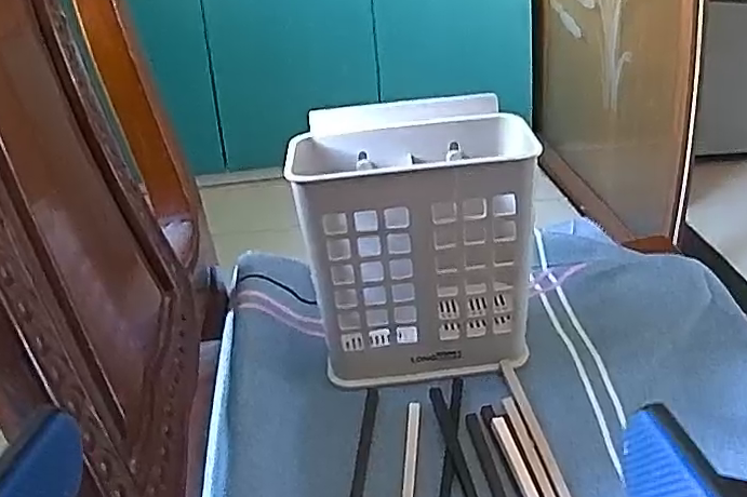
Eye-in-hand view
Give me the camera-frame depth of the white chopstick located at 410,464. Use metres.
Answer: It's about 0.374 metres away.
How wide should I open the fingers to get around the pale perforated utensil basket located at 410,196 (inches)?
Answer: My estimate is 5.3 inches.
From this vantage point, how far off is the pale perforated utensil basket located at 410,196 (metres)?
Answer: The pale perforated utensil basket located at 410,196 sits about 0.380 metres away.
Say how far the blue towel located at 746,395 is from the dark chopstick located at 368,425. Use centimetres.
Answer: approx 25.2 centimetres
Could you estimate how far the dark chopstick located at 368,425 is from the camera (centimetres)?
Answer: 41.0 centimetres or so.
